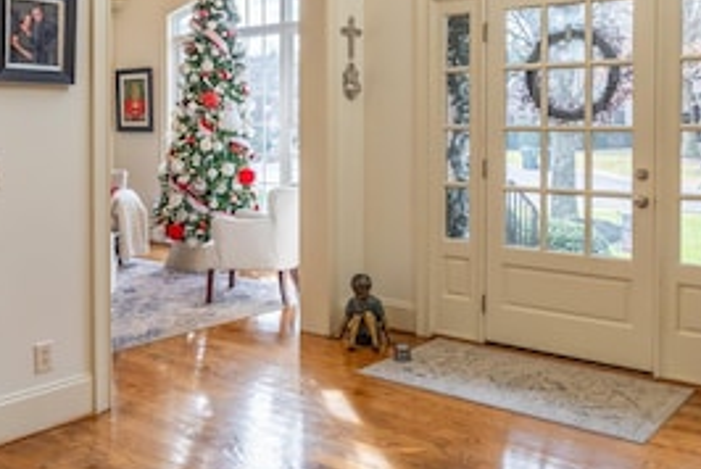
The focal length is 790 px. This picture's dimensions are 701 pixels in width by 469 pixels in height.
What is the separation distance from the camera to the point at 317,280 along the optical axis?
4.80 meters

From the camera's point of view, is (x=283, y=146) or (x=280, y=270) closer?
(x=280, y=270)

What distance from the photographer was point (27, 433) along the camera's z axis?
3.24 meters

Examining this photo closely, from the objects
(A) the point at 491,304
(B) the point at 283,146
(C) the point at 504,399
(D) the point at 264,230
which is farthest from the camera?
(B) the point at 283,146

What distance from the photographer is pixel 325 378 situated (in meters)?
4.03

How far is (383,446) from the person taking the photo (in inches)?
126

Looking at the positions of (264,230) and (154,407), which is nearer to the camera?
(154,407)

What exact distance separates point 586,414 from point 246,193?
12.5 feet

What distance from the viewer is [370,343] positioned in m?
4.57

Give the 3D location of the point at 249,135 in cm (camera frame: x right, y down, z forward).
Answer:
(-92, -90, 702)

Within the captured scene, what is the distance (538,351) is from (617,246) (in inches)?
28.9

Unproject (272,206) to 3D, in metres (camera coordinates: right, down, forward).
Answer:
(-0.57, -0.21, 5.71)

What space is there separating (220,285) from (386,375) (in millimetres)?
2476

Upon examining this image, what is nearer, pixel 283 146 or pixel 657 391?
pixel 657 391

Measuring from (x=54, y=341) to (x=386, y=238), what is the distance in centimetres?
220

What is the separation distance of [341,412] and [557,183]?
170cm

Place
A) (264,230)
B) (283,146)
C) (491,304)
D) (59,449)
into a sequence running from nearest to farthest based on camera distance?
(59,449)
(491,304)
(264,230)
(283,146)

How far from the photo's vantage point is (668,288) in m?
3.98

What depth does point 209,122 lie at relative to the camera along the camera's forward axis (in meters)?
6.52

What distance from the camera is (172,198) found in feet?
21.4

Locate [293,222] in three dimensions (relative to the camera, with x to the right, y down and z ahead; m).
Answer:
(-0.42, -0.10, 5.87)

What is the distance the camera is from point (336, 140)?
4681 mm

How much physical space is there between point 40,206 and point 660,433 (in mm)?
2678
